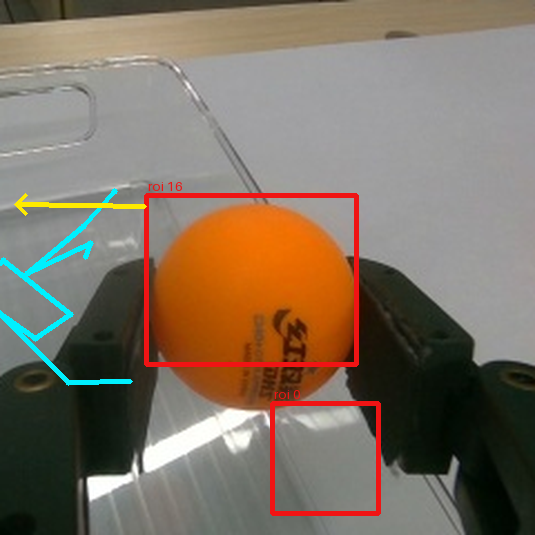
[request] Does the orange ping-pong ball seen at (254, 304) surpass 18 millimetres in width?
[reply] yes
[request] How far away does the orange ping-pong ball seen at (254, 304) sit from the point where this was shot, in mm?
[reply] 70 millimetres
